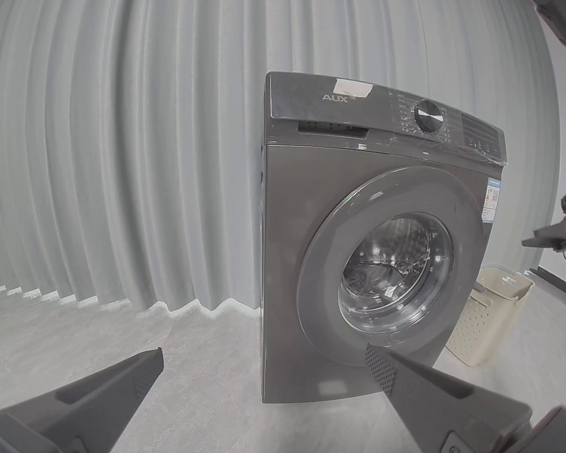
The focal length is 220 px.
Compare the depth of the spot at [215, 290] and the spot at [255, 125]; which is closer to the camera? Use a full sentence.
Between the spot at [215, 290] and the spot at [255, 125], the one closer to the camera is the spot at [255, 125].
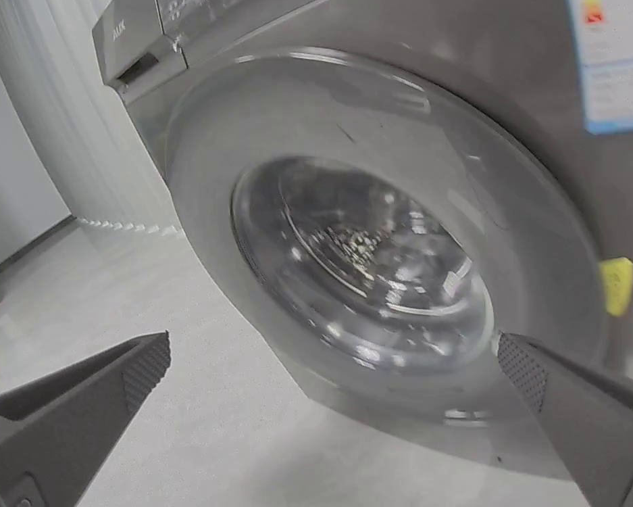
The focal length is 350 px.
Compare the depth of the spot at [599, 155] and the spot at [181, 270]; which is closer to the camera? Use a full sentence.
Between the spot at [599, 155] and the spot at [181, 270], the one closer to the camera is the spot at [599, 155].
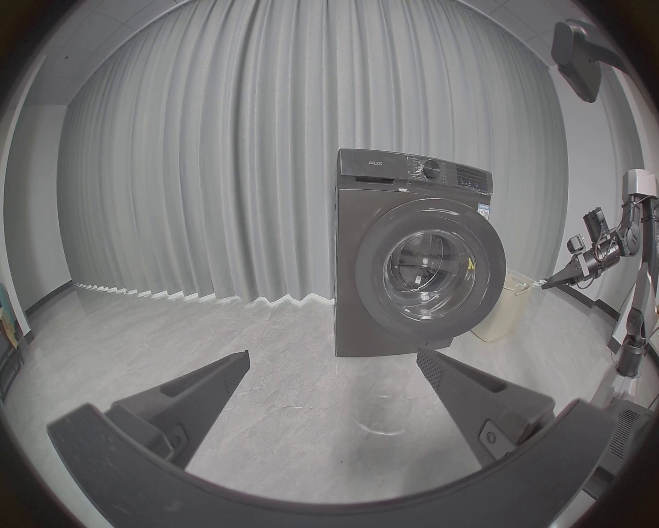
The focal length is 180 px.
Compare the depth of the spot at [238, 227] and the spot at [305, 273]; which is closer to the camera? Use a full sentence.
Between the spot at [238, 227] and the spot at [305, 273], the one closer to the camera is the spot at [238, 227].
